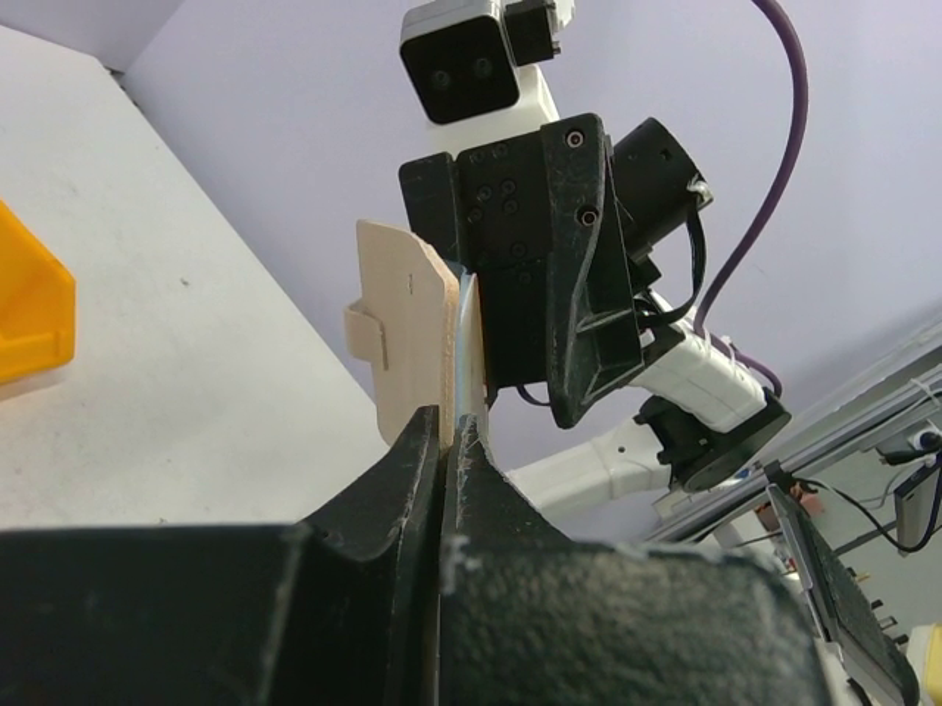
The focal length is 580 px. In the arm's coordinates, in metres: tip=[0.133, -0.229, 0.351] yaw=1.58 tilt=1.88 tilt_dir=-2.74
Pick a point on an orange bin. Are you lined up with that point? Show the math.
Orange bin: at (37, 287)
Spot straight below the gripper: below the image
Offset right in the image ≈ -0.175 m
Offset up in the image ≈ 0.274 m
Image right, in the arm's axes = (cos(yaw), sin(yaw)) = (cos(1.58), sin(1.58)) = (-0.009, 1.000)
Image up, in the arm's axes = (-sin(yaw), cos(yaw)) = (-1.000, -0.009)
Move = offset right * image right + offset up * image up = -0.175 * (-0.009, 1.000) + 0.274 * (-1.000, -0.009) = (-0.272, -0.177) m
Target = tip + move = (0.133, -0.229) + (-0.272, -0.177) = (-0.139, -0.406) m
Distance to move = sqrt((-0.272)^2 + (-0.177)^2) = 0.325 m
Lined up (within 0.02 m)? 0.325 >= 0.02, so no
